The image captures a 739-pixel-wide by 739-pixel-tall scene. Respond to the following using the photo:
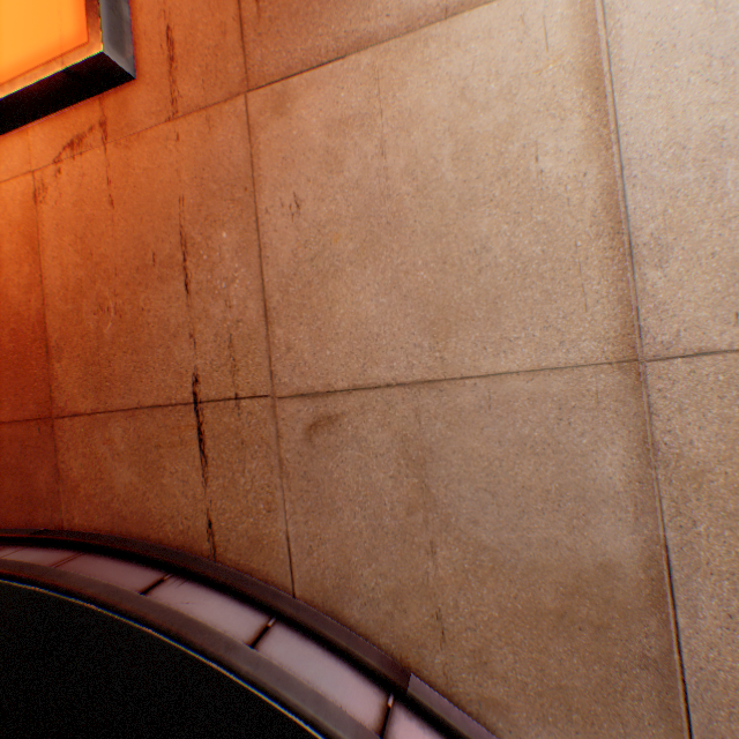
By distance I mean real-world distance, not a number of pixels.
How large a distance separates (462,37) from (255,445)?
1.99 m

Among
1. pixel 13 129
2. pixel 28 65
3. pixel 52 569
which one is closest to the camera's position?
pixel 52 569

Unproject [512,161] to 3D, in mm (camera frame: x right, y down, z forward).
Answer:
(566, -827, 1467)

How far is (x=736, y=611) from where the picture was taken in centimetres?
127

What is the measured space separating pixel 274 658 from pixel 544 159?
7.11ft

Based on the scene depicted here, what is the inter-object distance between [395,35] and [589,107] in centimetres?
88

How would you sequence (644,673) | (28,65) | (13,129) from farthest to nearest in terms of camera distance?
(13,129), (28,65), (644,673)

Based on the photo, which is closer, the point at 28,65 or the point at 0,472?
the point at 28,65

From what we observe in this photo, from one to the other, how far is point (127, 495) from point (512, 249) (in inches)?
90.9

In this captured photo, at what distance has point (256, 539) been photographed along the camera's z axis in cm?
181

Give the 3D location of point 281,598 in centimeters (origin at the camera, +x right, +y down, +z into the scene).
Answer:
(-38, 99, 160)

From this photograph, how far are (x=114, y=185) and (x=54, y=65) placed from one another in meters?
0.60

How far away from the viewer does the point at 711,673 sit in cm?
130

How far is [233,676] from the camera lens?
126cm

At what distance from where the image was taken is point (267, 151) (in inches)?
70.0

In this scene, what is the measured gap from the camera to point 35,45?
1944 mm

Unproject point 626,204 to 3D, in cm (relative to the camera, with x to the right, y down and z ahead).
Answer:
(94, -60, 136)

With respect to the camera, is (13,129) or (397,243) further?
(13,129)

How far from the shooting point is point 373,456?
164 centimetres

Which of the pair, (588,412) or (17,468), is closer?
(588,412)

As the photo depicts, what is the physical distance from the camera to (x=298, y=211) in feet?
5.69

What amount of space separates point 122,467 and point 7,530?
2.54 ft

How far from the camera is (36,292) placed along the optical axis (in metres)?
2.23
